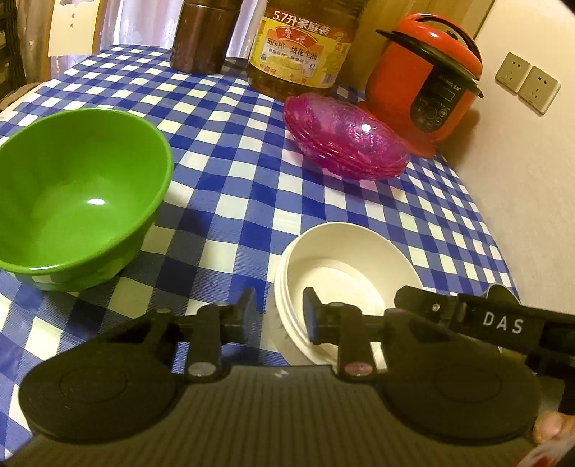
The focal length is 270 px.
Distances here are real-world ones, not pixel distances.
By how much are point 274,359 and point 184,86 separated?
420mm

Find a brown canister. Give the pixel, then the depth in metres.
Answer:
[201,36], 0.378 metres

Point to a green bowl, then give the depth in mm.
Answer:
(79, 194), 174 mm

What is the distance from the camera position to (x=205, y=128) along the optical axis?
320mm

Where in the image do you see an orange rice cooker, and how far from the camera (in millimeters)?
(427, 75), 349 millimeters

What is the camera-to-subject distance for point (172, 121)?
12.23 inches

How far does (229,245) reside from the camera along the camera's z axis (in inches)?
8.67

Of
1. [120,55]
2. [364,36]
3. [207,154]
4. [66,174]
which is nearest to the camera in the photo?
[66,174]

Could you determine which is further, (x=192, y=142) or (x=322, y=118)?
(x=322, y=118)

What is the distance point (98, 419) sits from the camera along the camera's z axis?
0.115 feet

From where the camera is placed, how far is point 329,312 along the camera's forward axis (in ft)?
0.351

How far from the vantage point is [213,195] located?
251 millimetres

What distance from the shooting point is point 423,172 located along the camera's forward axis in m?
0.441

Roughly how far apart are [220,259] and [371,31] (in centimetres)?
60.3

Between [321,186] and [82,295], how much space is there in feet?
0.877

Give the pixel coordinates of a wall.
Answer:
[521,162]

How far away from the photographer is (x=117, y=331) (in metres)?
0.073

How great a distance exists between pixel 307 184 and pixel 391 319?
0.228 meters

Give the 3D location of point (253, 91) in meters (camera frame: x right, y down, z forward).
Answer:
(-0.050, -0.246, 0.437)

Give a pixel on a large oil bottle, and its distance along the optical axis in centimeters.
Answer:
(302, 47), 35.4 centimeters

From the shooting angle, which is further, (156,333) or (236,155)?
(236,155)

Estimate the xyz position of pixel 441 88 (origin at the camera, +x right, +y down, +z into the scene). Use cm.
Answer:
(27.6, -23.9, 35.3)
